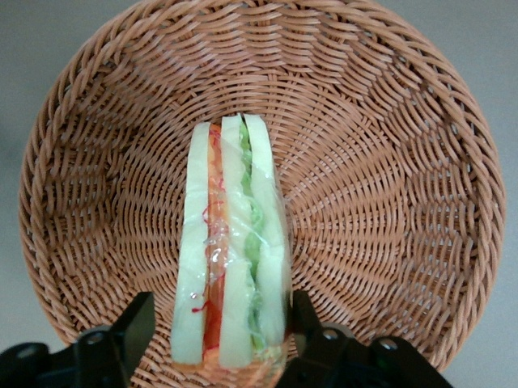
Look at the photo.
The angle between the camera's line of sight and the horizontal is 79 deg.
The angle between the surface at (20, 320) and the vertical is 90 deg.
